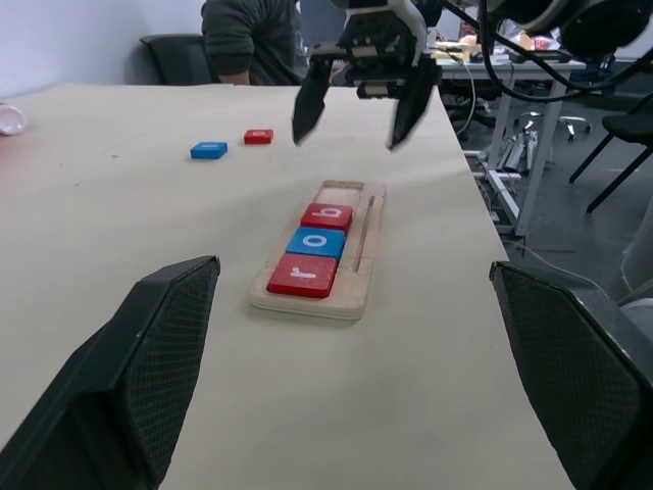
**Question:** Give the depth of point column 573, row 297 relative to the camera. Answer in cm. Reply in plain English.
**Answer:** Point column 573, row 297 sits 6.9 cm from the camera.

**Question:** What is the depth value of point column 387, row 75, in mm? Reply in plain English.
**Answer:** The depth of point column 387, row 75 is 287 mm.

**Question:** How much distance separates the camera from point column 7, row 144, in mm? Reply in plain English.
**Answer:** The camera is separated from point column 7, row 144 by 457 mm.

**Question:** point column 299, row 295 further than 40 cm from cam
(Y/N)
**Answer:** N.

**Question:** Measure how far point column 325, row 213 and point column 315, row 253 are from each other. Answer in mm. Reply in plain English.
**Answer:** A string stretched from point column 325, row 213 to point column 315, row 253 would measure 51 mm.

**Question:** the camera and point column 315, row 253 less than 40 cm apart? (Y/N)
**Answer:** Y.

